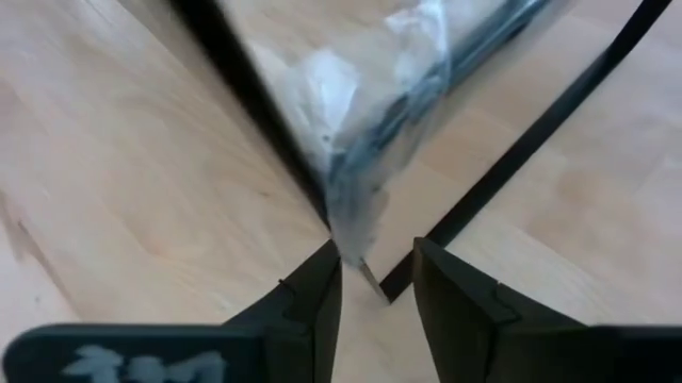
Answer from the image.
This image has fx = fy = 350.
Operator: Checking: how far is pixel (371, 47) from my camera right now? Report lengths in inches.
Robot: 8.5 inches.
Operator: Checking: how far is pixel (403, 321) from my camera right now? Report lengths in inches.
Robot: 6.6 inches.
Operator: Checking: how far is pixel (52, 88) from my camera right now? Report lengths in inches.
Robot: 10.4 inches.
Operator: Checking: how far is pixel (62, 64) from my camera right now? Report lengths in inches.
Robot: 10.6 inches.
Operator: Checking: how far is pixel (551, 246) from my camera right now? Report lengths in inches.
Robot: 6.5 inches.
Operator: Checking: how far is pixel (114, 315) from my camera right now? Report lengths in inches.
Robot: 7.9 inches.
